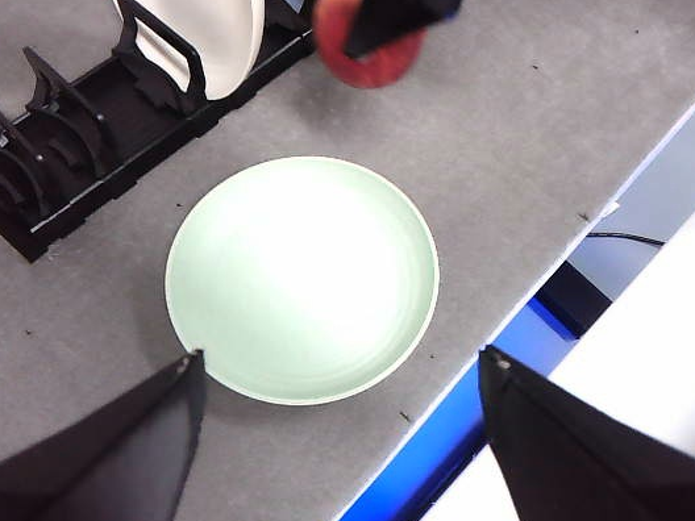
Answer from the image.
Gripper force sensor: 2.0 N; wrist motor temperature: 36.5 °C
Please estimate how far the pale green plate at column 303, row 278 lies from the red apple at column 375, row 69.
6.8 inches

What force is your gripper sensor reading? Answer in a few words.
2.0 N

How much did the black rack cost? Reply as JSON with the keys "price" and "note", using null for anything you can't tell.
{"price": null, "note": "I can't tell the price of the rack from a photo."}

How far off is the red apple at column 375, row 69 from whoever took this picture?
18.1 inches

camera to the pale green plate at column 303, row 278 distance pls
18.0 inches

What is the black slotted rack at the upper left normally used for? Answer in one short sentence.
It is normally used for holding dishes upright.

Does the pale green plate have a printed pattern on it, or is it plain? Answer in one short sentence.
The pale green plate is plain, with no printed pattern.

